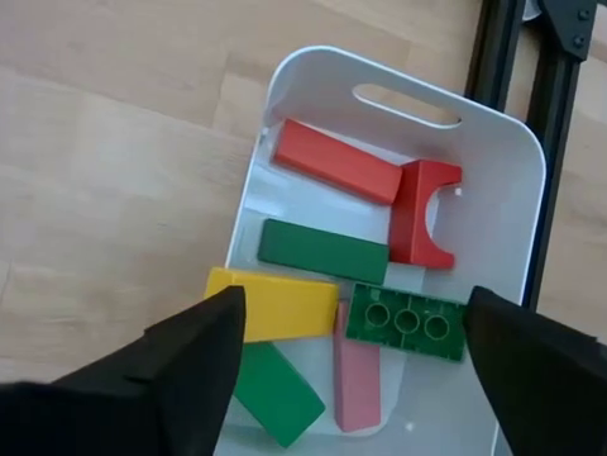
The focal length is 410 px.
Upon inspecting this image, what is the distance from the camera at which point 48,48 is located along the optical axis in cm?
21.6

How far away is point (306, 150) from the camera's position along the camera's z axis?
0.232 meters

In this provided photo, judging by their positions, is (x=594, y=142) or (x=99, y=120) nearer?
(x=99, y=120)

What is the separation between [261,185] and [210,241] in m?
0.043

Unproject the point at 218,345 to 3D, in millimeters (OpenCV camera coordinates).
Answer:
(-17, 23, 83)

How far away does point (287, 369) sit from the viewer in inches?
8.26

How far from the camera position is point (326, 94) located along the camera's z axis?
0.203m

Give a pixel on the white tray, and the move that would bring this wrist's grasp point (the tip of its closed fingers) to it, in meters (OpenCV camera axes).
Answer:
(522,141), offset (0.093, -0.062, 0.088)

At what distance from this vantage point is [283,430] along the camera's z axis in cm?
20.8

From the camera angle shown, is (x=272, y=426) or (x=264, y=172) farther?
(x=264, y=172)

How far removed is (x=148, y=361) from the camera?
6.5cm

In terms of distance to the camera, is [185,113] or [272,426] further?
[185,113]

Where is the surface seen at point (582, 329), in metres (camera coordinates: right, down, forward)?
(0.214, 0.078, 0.302)

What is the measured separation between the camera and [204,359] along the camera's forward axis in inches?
3.01

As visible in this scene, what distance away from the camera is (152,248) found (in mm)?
227

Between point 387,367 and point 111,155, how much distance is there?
0.205 m

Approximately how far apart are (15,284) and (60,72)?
11.1 cm

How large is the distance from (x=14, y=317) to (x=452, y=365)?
0.761 ft
